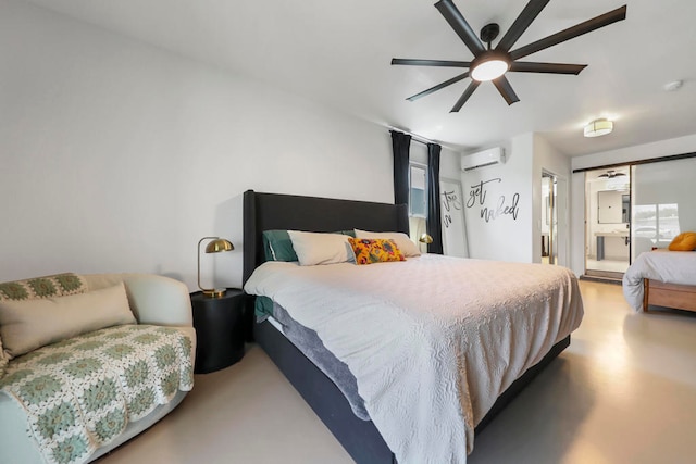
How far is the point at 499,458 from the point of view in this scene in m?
1.14

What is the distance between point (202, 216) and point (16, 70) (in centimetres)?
139

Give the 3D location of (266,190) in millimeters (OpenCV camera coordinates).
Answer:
(-858, -438, 2670)

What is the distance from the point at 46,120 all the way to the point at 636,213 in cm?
790

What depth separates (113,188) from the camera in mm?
1898

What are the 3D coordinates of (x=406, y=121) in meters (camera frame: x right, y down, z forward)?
(0.81, -1.54, 3.49)

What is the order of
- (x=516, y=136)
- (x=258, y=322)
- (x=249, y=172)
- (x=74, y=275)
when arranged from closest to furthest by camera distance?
1. (x=74, y=275)
2. (x=258, y=322)
3. (x=249, y=172)
4. (x=516, y=136)

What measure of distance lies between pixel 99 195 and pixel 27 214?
37cm

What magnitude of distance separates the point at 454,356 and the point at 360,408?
45 cm

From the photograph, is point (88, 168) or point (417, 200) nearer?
point (88, 168)

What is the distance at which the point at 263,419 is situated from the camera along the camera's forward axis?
54.4 inches

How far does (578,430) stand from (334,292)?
1422 millimetres

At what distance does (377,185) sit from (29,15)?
10.8 feet

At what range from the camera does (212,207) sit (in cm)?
234

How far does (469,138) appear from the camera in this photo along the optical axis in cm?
418

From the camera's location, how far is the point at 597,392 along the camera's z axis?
62.0 inches

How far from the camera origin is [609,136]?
411cm

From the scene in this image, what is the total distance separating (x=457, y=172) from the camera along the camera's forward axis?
4.85 meters

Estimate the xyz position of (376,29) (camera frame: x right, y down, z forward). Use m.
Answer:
(0.22, -1.52, 1.89)

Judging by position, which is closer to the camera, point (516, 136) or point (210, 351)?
point (210, 351)

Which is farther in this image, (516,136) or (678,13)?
(516,136)

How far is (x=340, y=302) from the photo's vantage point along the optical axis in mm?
1184

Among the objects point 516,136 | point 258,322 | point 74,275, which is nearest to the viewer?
point 74,275
